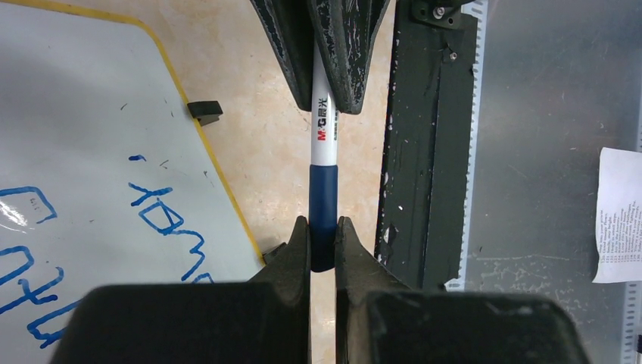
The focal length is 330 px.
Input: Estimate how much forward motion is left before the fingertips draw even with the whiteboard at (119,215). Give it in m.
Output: 0.028 m
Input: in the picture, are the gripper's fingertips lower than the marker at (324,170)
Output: yes
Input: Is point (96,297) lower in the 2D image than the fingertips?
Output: yes
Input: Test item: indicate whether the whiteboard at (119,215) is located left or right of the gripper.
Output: left
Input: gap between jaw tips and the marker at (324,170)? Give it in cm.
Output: 3.6 cm
